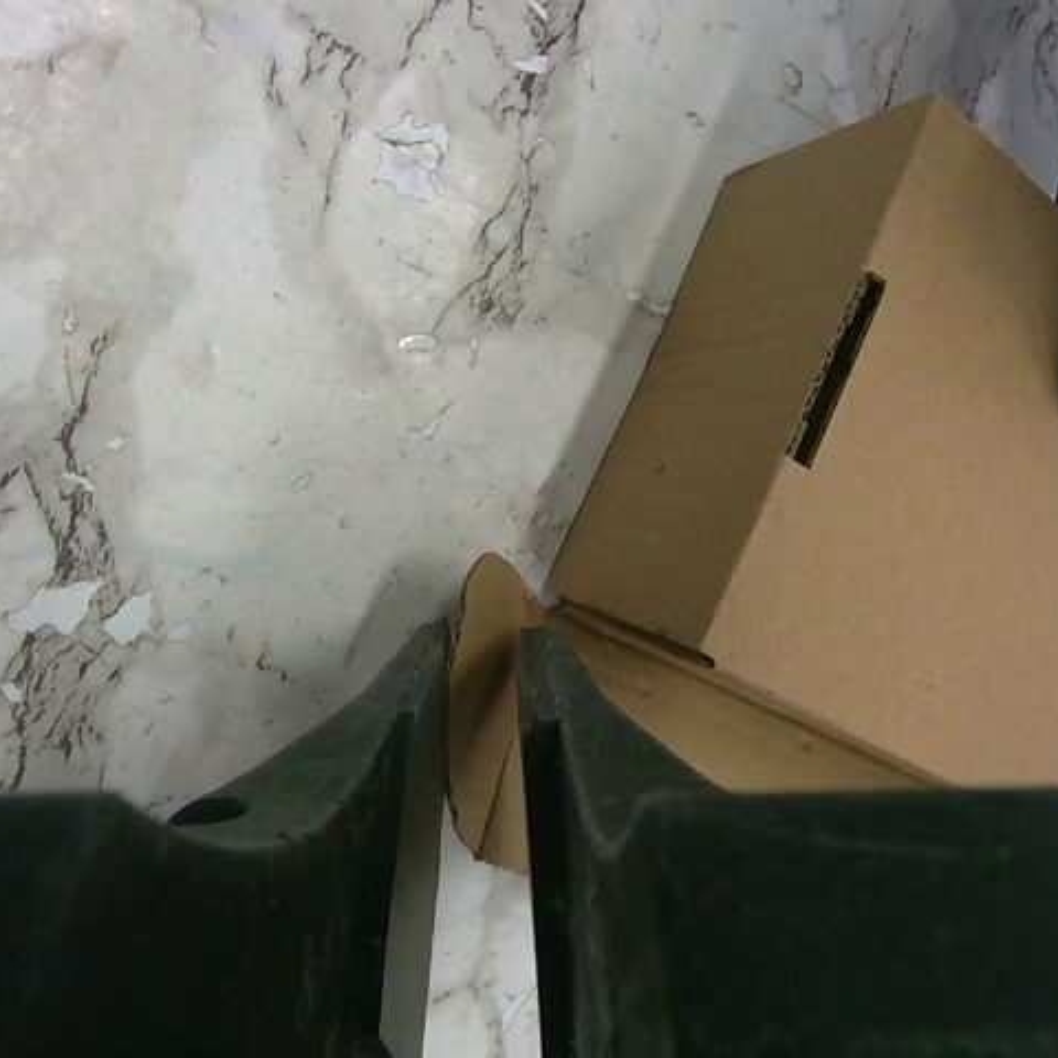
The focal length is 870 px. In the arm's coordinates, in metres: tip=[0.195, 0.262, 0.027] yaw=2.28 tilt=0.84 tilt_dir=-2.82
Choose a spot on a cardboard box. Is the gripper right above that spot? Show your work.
Cardboard box: pixel (851, 501)
Going straight down, the gripper lands at: (462, 626)
Error right in the picture ≈ 0.044 m
Error up in the picture ≈ 0.025 m
Picture right, in the arm's axes = (cos(yaw), sin(yaw)) = (cos(2.28), sin(2.28)) = (-0.651, 0.759)
Picture up, in the arm's axes = (-sin(yaw), cos(yaw)) = (-0.759, -0.651)
Move = error right × picture right + error up × picture up = 0.044 × (-0.651, 0.759) + 0.025 × (-0.759, -0.651) = (-0.048, 0.017) m
New position = tip + move = (0.195, 0.262) + (-0.048, 0.017) = (0.147, 0.279) m
Length of the move = √((-0.048)² + 0.017²) = 0.051 m
Lined up (within 0.02 m)? 0.051 ≥ 0.02, so no
